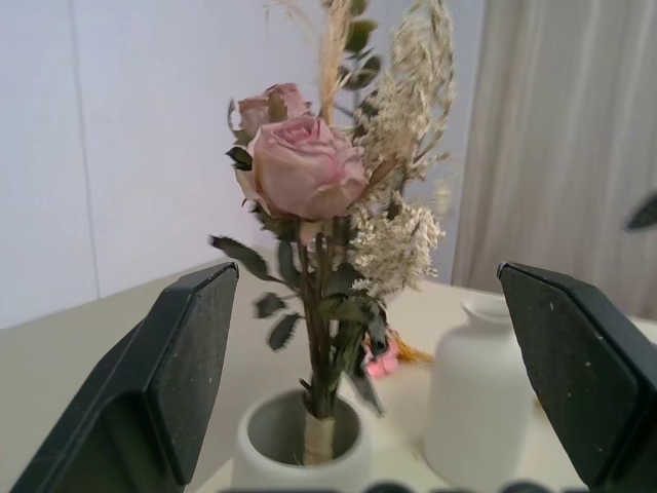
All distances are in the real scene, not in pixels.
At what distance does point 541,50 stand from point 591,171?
1.219 feet

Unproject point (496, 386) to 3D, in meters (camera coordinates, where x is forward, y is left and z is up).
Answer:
(0.294, -0.122, -0.102)

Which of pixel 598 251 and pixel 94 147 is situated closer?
pixel 94 147

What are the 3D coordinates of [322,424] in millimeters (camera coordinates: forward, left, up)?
(197, 3, -86)

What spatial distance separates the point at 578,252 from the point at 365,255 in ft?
4.201

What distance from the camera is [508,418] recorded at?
1.001 feet

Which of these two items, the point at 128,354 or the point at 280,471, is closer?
the point at 128,354

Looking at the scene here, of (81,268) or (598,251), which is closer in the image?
(81,268)

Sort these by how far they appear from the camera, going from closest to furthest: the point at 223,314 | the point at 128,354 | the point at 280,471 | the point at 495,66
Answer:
the point at 128,354 → the point at 223,314 → the point at 280,471 → the point at 495,66

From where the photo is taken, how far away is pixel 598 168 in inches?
45.10

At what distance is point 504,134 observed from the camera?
122.3 cm

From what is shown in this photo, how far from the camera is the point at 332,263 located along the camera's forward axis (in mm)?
176

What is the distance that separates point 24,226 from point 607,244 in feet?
4.543

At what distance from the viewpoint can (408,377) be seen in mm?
461

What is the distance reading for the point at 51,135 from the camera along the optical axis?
1.784ft

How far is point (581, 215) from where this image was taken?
46.87 inches

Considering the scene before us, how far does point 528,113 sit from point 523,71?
0.121 meters

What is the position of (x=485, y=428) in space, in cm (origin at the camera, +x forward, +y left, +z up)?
(30.3, -11.8, -13.6)

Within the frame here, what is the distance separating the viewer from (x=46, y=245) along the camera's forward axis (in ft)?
1.847

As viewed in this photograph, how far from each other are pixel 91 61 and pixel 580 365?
0.693 metres

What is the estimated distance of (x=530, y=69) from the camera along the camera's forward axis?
1.158 metres

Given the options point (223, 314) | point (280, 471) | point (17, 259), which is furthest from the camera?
point (17, 259)

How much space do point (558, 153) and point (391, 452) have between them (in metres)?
1.127
